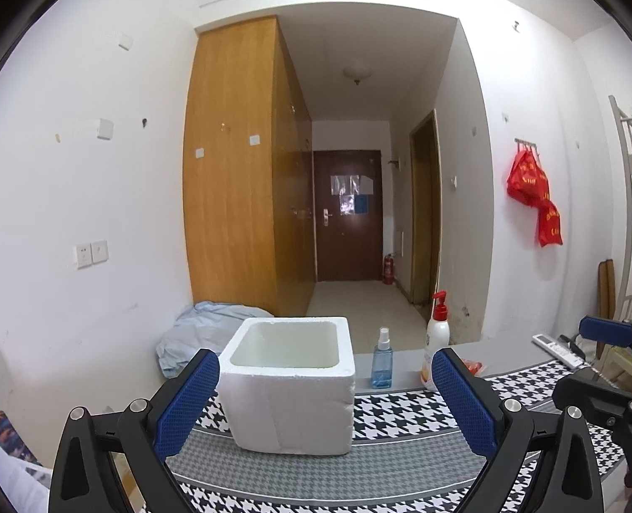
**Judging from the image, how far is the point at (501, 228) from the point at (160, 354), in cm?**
roughly 198.2 cm

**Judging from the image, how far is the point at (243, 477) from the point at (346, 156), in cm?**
roughly 398.3 cm

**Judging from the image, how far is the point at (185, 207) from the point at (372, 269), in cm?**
roughly 309.5 cm

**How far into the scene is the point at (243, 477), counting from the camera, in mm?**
About 251 mm.

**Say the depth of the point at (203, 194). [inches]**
The depth is 56.2 in.

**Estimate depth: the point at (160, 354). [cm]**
I'd say 104.9 cm.

